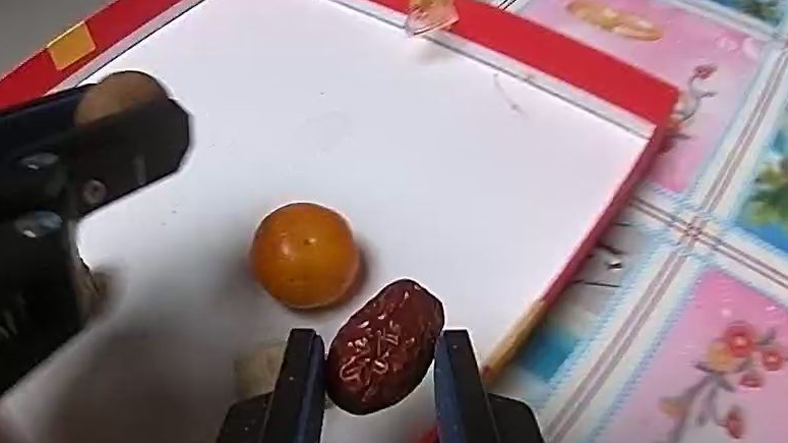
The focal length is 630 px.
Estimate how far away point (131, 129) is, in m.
0.125
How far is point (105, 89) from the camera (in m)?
0.140
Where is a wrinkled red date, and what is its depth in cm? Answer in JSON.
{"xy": [383, 345], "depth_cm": 11.4}
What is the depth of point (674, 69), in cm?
26.6
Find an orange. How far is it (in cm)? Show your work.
Location: (305, 257)
Opposite edges: (250, 257), (364, 257)
Span in the image = 364 - 250 = 114 px
Actual span ~ 3.4 cm
Distance from the camera = focal length * actual span / span in the image = 630 * 3.4 / 114 = 18.8 cm
